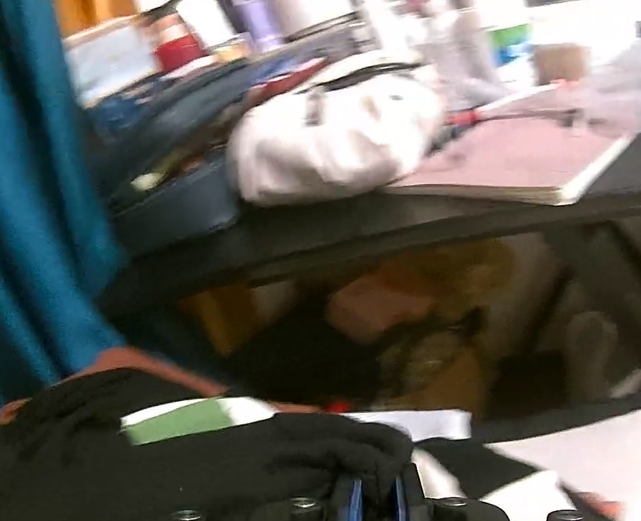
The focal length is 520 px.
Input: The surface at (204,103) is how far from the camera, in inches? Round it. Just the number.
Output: 21
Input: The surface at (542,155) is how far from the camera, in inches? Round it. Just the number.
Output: 16
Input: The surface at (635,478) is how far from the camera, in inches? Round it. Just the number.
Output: 13
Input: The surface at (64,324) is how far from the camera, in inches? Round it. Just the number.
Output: 19
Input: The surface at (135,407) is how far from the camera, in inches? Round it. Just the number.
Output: 16
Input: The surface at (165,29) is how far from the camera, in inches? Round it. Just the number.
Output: 28
